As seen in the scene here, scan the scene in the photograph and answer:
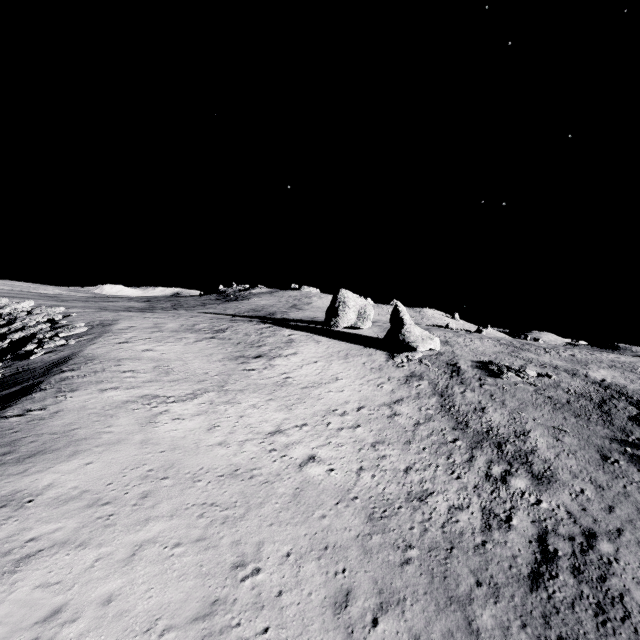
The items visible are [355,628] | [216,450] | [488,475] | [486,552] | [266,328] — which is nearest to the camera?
[355,628]

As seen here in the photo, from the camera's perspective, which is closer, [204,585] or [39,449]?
[204,585]

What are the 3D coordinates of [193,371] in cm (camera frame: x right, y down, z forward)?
(-1015, 413, 2569)

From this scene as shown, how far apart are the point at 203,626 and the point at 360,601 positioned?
16.0ft

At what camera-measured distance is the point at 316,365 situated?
3266 cm

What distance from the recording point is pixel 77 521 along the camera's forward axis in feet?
35.7

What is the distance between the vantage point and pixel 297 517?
13672 mm

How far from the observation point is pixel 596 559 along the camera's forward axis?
44.4 feet

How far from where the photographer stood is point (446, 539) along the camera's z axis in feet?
45.8

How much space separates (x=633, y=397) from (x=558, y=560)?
83.4 ft

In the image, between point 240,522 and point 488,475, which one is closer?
point 240,522

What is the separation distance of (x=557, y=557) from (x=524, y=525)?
1.82 meters

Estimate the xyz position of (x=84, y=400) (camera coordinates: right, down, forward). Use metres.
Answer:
(-13.65, 4.67, 18.55)

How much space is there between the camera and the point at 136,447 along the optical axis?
15.4 m

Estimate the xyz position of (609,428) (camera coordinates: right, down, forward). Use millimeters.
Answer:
(22236, 8334, 24578)

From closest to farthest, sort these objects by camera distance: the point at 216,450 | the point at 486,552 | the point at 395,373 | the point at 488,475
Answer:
1. the point at 486,552
2. the point at 216,450
3. the point at 488,475
4. the point at 395,373

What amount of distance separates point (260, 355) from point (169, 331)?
1095cm

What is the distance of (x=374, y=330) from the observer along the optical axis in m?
53.2

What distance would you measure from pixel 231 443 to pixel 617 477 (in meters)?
23.0

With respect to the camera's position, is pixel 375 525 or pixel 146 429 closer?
pixel 375 525

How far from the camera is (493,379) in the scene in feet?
108

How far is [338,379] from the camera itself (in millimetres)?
30094

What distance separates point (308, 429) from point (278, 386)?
248 inches
